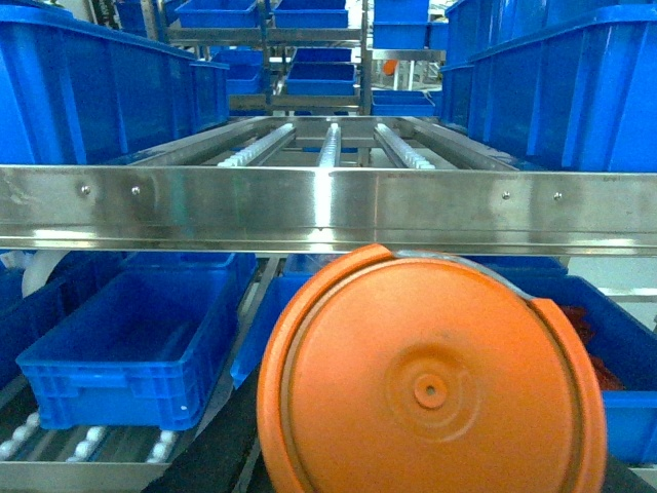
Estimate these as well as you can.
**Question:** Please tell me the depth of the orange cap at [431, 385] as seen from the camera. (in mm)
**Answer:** It's about 71mm away.

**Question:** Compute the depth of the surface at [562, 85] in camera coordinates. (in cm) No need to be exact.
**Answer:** Maybe 47cm.

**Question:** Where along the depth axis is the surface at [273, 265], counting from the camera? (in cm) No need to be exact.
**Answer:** About 148cm from the camera.

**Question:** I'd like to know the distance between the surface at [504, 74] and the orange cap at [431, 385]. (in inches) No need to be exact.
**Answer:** Straight line: 28in.

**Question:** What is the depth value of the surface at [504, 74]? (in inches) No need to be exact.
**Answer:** 26in or so.

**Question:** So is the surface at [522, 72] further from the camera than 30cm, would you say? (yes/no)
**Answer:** Yes

